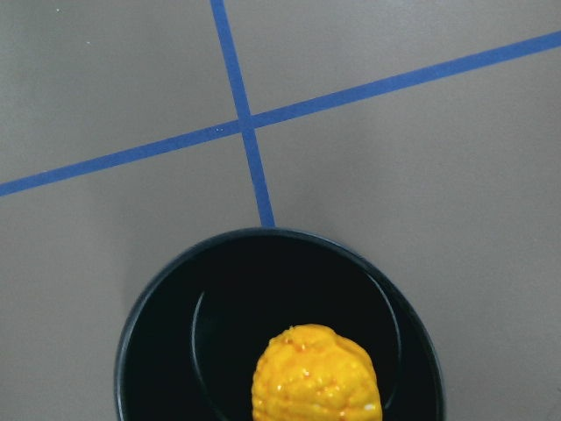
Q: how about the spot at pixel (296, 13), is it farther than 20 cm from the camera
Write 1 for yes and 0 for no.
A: 1
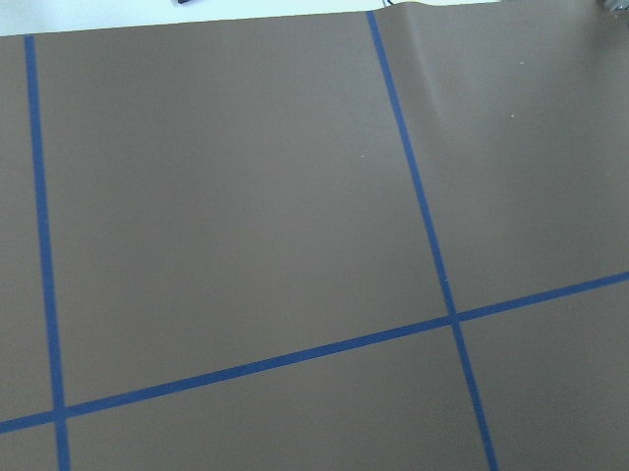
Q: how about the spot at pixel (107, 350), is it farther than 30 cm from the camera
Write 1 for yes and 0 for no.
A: 1
